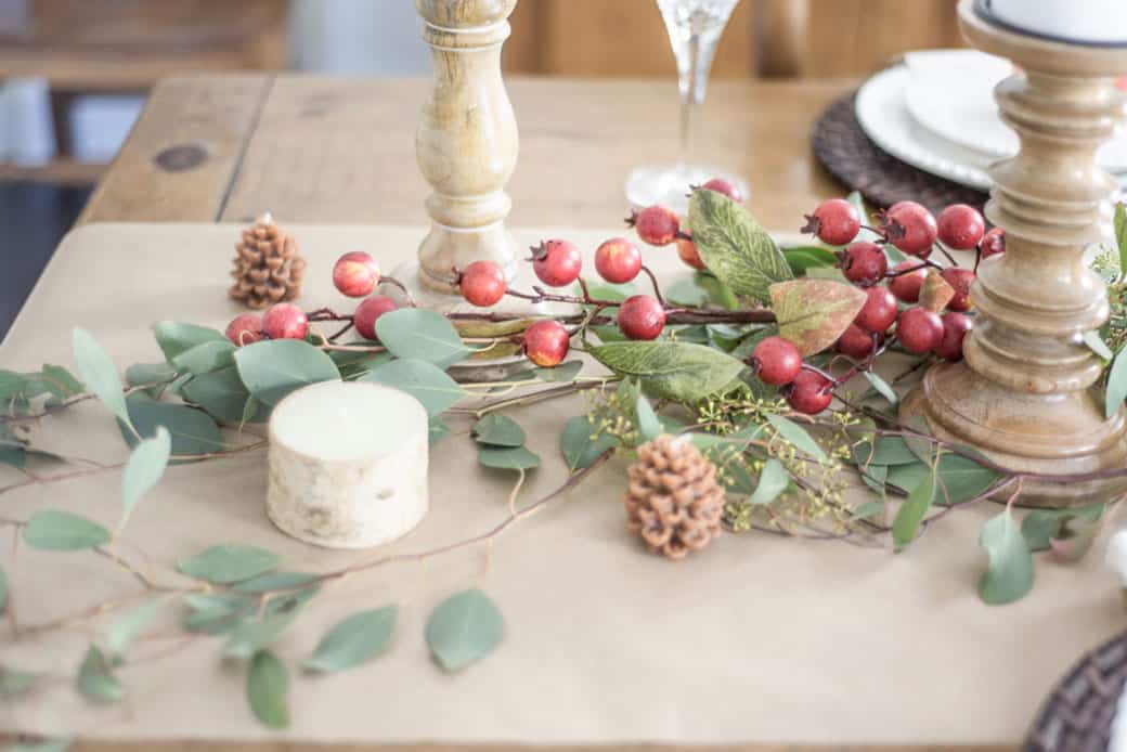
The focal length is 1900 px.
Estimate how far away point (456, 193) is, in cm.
104.3
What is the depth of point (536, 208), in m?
1.297
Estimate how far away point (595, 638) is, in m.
0.855
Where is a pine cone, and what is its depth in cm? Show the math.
Pixel: (673, 497)
Opposite edges: (661, 436), (683, 557)
Size in pixels = √((683 − 661)² + (557 − 436)²) = 123 px
Physical size ≈ 5.8 cm
Distance = focal length × physical size ÷ size in pixels = 1900 × 5.8 ÷ 123 = 89.6 cm
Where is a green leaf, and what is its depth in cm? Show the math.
Pixel: (671, 366)
Opposite edges: (590, 351), (736, 375)
Size in pixels = √((736 − 590)² + (375 − 351)²) = 148 px
Physical size ≈ 7.5 cm
Distance = focal length × physical size ÷ size in pixels = 1900 × 7.5 ÷ 148 = 96.3 cm
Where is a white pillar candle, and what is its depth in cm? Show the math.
Pixel: (347, 465)
Opposite edges: (309, 541), (386, 387)
Size in pixels = √((386 − 309)² + (541 − 387)²) = 172 px
Physical size ≈ 8.1 cm
Distance = focal length × physical size ÷ size in pixels = 1900 × 8.1 ÷ 172 = 89.5 cm
